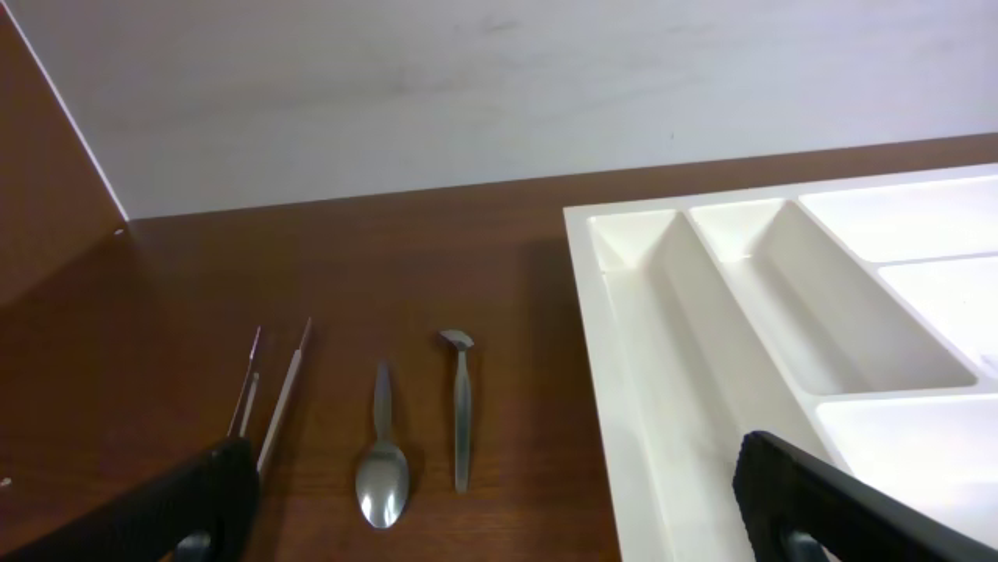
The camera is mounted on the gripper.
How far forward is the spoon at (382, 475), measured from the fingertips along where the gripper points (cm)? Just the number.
12.2

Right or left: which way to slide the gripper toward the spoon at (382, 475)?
left

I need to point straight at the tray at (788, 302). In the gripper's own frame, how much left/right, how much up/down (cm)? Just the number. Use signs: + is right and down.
(21.1, 10.3)

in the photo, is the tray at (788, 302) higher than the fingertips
yes

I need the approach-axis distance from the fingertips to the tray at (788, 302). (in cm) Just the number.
25.6

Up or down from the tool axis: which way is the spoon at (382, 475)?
down

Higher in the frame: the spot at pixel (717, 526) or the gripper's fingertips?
the gripper's fingertips

